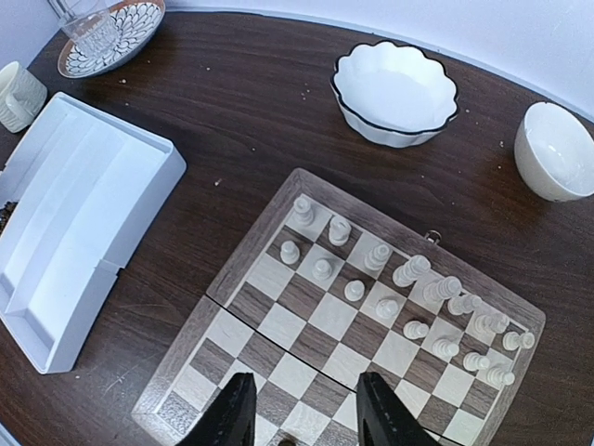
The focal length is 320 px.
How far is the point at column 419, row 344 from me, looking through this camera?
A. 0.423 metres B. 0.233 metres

B.

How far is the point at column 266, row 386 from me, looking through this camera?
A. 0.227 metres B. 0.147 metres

A.

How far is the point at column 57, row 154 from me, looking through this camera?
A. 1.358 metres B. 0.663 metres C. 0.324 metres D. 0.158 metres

C.

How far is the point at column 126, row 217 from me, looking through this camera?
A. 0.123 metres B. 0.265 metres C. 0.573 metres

B.

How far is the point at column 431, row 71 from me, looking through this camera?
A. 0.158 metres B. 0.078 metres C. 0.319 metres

C.

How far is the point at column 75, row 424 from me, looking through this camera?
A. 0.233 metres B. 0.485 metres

A.

